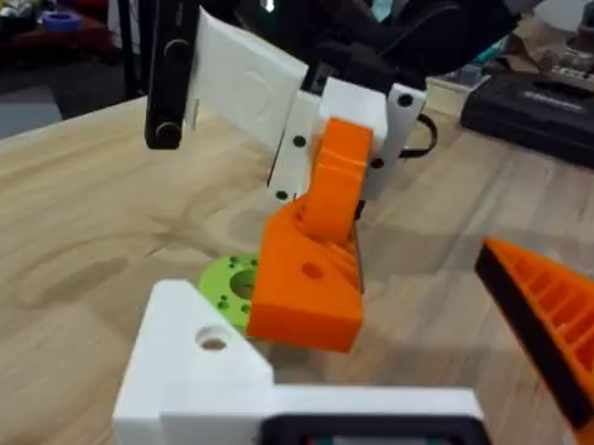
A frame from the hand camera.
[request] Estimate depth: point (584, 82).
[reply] 1.445 m
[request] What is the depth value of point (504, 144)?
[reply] 0.759 m
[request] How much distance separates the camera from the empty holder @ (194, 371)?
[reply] 0.106 m
